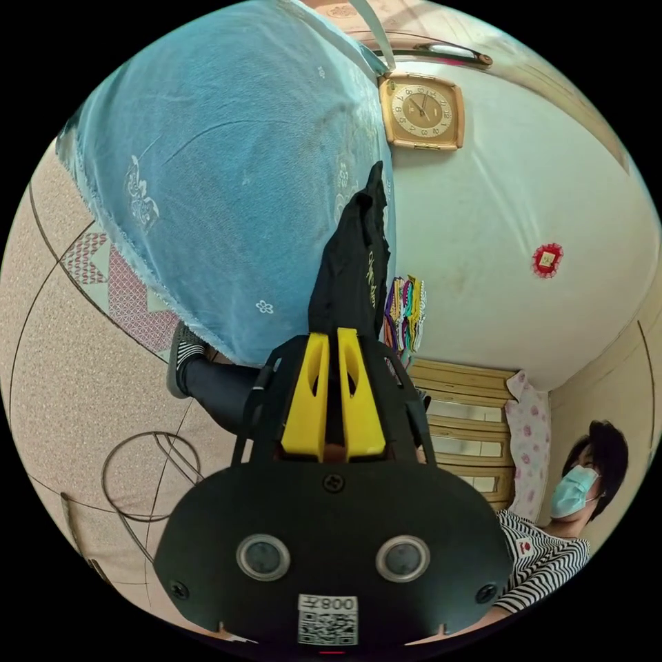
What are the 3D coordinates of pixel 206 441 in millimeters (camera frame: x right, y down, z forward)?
(-699, 575, 831)

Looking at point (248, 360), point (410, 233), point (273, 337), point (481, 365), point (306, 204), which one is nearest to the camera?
point (306, 204)

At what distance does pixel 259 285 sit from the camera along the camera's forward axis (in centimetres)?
23.4

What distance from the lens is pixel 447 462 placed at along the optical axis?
1749mm

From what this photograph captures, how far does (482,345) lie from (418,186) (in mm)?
1931

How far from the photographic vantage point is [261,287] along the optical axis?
0.236m

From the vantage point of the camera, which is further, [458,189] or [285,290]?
[458,189]

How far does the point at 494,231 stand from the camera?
0.946 meters

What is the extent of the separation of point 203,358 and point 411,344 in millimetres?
1309

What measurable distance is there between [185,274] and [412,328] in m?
1.257

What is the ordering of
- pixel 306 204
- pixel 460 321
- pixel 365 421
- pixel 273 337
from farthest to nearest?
pixel 460 321 → pixel 273 337 → pixel 306 204 → pixel 365 421

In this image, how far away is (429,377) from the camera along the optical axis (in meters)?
2.368

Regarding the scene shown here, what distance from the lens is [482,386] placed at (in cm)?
209.4

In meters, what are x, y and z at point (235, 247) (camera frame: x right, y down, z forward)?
(-0.110, -0.099, 0.186)

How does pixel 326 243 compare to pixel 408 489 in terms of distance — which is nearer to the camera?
pixel 408 489

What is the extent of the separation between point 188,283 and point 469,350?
2.718m

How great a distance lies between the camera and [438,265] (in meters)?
1.371

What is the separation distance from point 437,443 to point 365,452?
8.373ft

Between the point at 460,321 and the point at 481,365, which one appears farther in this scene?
the point at 481,365

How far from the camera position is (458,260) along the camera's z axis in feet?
4.139

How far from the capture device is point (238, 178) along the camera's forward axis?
12.7 cm

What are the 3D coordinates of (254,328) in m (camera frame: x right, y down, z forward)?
(-0.145, -0.015, 0.334)

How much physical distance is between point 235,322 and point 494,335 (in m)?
2.432
